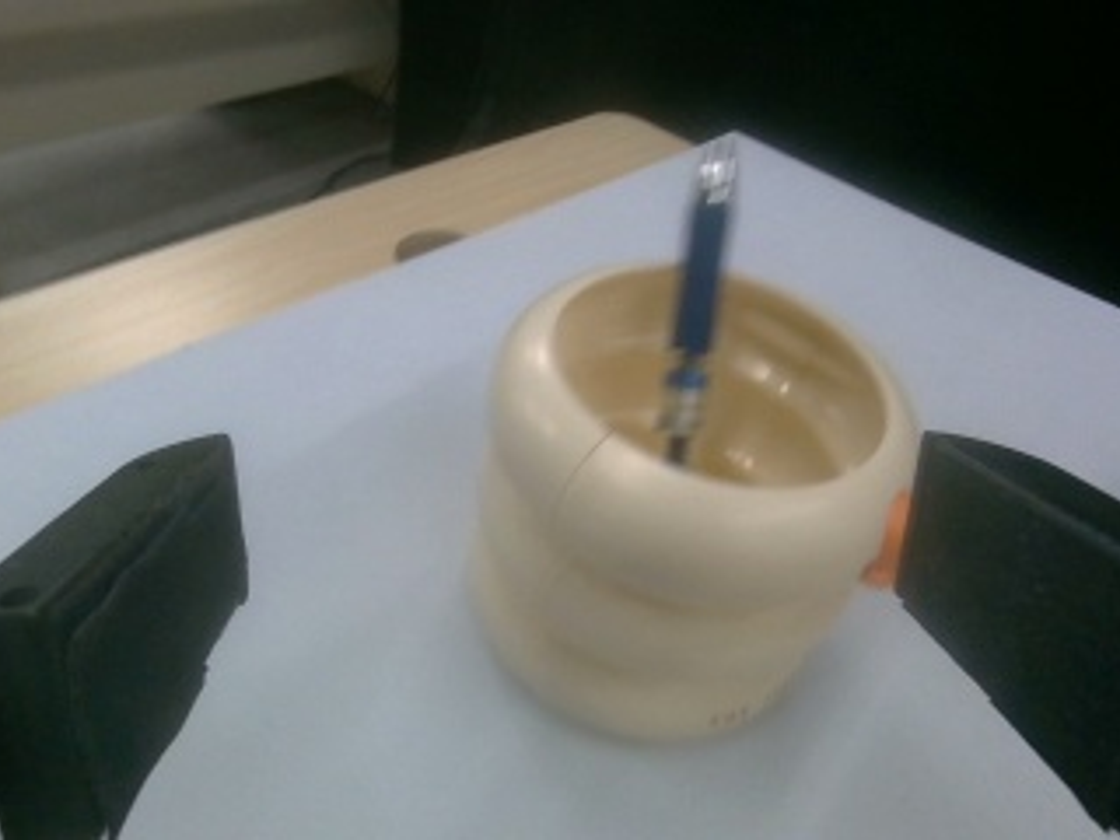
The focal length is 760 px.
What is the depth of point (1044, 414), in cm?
33.6
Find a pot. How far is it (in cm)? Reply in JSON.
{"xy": [631, 579], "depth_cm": 16.1}
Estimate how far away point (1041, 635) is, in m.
0.074
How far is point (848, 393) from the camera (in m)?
0.194
